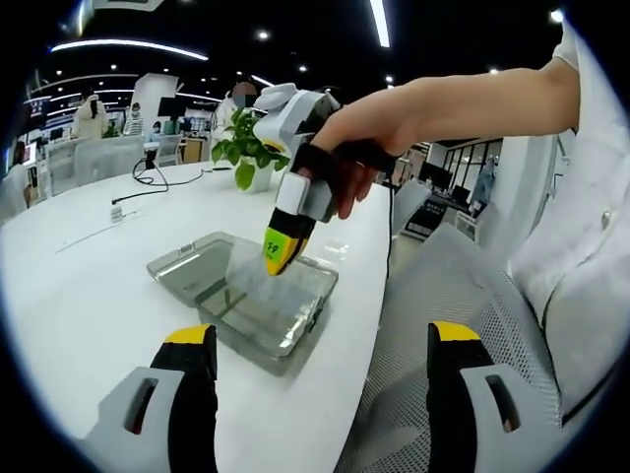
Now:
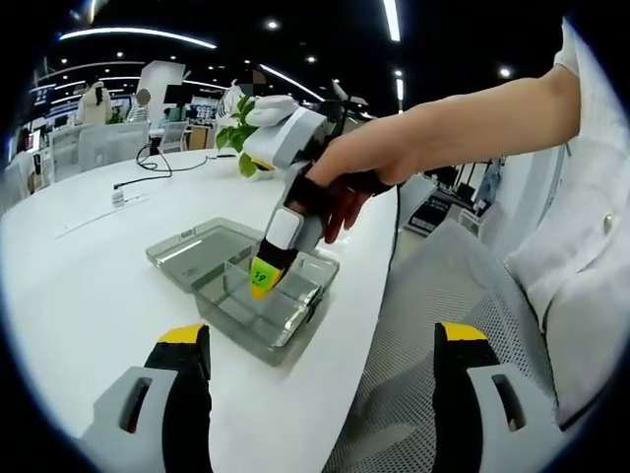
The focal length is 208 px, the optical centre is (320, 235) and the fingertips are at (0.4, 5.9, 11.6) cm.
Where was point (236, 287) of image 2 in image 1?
[238, 299]
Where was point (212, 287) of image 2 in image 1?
[214, 300]
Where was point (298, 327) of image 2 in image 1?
[301, 337]
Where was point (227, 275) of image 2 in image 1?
[229, 288]
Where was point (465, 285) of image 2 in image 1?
[463, 288]
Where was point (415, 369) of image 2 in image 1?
[417, 374]
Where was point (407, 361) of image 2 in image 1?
[408, 366]
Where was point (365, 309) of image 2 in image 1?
[365, 317]
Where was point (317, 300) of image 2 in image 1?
[318, 310]
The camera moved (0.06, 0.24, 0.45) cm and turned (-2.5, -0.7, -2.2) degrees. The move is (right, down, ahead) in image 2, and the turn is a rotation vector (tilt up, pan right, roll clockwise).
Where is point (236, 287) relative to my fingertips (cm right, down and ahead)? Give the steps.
Match in image 1: (238, 299)
Lens distortion: small
Without the rotation = (238, 299) rotated by (2.5, 0.7, 2.2) degrees = (240, 286)
Shift in x = 240 - 236 = 4 px, too small to triangulate
Estimated depth ≈ 23.3 cm
Right of the camera ≈ -10.2 cm
Down from the camera ≈ 6.3 cm
From the fingertips = (right, down, depth) - fingertips = (-10.2, 6.3, 23.3) - (0.4, 5.9, 11.6) = (-10.6, 0.4, 11.7) cm
Would the fingertips close on that exact spot? no
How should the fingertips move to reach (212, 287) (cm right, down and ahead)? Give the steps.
Match in image 1: (214, 300)
Lens distortion: too large to triangulate
Estimated depth ≈ 21.6 cm
Right of the camera ≈ -12.7 cm
Down from the camera ≈ 6.1 cm
From the fingertips = (right, down, depth) - fingertips = (-12.7, 6.1, 21.6) - (0.4, 5.9, 11.6) = (-13.1, 0.2, 10.0) cm
Would the fingertips close on that exact spot? no
